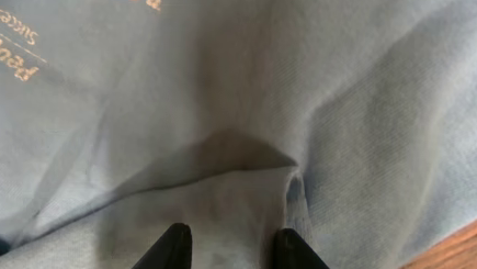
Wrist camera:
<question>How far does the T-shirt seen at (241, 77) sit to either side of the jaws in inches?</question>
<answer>Should be 0.1 inches to the right.</answer>
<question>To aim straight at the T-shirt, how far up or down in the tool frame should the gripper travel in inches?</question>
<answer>Should be 1.4 inches up.</answer>
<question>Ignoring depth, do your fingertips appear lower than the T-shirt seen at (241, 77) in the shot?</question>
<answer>Yes.</answer>
